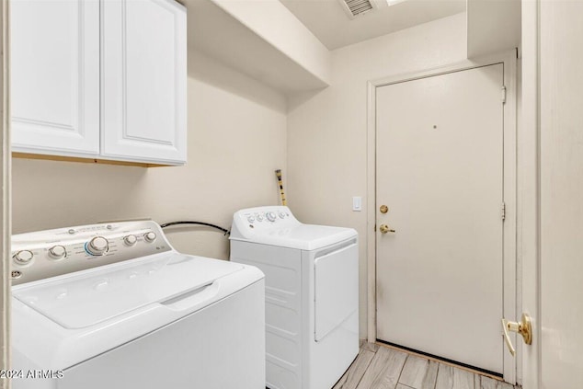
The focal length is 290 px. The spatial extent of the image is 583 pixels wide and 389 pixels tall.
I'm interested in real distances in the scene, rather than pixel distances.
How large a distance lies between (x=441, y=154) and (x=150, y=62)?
196 cm

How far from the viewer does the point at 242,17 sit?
1.59 m

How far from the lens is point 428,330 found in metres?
2.18

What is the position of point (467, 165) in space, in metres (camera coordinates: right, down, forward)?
(1.25, -0.20, 2.04)

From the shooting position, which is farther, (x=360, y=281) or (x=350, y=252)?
(x=360, y=281)

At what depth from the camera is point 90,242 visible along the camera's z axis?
1.12 meters

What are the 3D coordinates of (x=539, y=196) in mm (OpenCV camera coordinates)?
(506, 4, 584)

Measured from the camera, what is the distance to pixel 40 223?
1.21 meters

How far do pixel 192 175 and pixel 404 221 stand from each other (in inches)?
64.1

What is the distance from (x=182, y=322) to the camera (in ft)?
2.70

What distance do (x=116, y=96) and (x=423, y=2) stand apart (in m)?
1.99

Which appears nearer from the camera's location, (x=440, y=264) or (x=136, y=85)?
(x=136, y=85)

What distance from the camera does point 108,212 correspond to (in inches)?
56.7

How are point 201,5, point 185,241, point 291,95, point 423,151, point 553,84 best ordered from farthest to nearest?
point 291,95 > point 423,151 > point 185,241 > point 201,5 > point 553,84

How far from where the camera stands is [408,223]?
7.39 feet

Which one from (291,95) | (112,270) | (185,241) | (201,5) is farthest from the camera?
(291,95)

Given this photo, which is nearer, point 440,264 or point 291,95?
point 440,264

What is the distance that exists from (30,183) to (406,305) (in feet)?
8.03

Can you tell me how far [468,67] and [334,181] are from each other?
129 cm

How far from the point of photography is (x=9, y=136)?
248mm

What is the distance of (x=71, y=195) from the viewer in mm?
1307

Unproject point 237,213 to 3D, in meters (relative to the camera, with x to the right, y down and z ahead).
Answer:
(-0.38, 0.14, 2.00)

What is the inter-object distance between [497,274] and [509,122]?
1.02 meters
